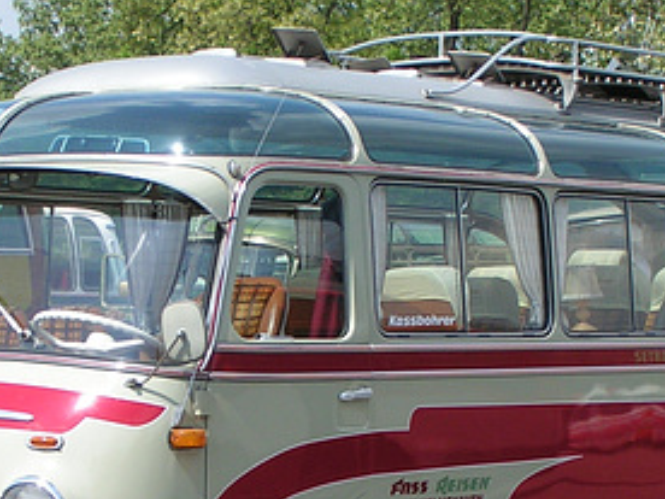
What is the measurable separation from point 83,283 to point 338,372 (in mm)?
1174

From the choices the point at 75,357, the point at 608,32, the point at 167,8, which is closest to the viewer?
the point at 75,357

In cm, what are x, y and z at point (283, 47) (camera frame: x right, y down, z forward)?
(-26, -107, 1092)

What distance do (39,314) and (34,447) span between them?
26.3 inches

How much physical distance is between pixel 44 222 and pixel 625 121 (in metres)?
4.12

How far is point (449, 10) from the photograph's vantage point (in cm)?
5308

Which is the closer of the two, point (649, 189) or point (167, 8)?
point (649, 189)

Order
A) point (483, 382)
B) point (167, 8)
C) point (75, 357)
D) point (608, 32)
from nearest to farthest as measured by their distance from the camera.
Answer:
point (75, 357) < point (483, 382) < point (608, 32) < point (167, 8)

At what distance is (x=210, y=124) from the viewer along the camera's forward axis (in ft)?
27.6

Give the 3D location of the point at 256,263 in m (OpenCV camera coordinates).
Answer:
(-0.31, 0.06, 8.30)

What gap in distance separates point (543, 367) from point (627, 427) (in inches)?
29.0

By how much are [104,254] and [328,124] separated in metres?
1.28

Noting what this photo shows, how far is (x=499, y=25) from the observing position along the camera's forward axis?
53.0 metres

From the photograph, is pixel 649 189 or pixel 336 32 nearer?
pixel 649 189

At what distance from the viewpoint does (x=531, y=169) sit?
9.93 metres

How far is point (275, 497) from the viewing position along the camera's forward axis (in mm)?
8195

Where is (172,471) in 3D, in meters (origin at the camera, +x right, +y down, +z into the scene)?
(-0.61, 0.84, 7.77)

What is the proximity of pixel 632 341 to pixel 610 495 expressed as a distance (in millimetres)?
807

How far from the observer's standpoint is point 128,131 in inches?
332

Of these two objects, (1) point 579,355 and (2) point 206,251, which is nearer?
(2) point 206,251

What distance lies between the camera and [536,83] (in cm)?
1143

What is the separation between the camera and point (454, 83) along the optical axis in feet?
35.0

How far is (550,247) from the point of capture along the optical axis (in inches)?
390
